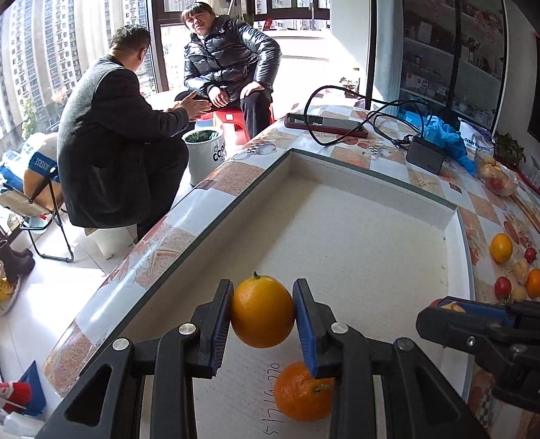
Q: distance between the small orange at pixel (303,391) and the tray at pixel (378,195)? 20.4 cm
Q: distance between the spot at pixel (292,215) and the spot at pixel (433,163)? 27.6 cm
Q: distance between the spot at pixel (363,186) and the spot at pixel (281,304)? 18.2 cm
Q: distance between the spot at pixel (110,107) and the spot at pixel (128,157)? 17.6 cm
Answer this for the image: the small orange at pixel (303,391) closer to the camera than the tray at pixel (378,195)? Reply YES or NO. YES
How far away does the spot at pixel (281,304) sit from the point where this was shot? 9.3 cm
